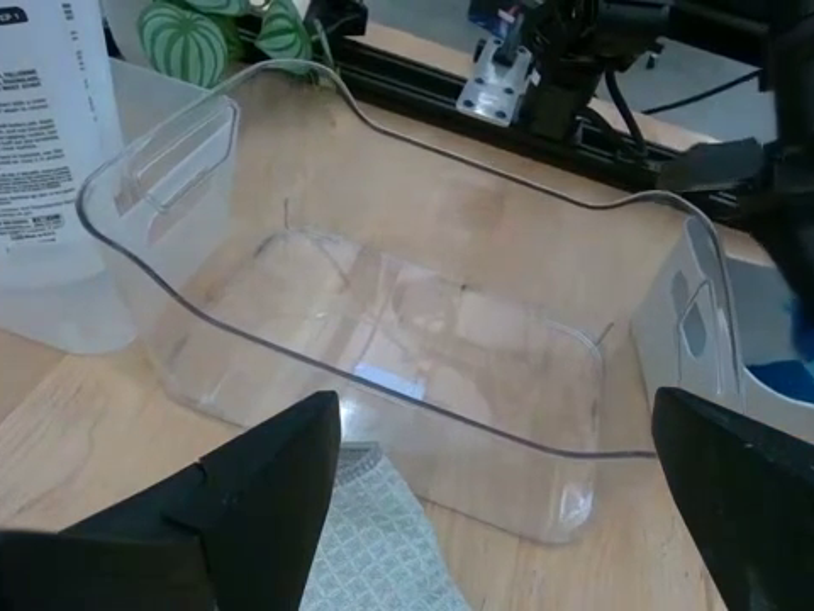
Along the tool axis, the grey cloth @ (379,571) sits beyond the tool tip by 2.7 inches.
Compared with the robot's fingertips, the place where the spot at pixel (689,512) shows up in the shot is lower.
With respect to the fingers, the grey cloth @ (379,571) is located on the left.
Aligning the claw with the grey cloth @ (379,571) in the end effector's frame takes 1.4 inches left and 4.4 inches down.
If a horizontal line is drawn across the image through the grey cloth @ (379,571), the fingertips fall above it.
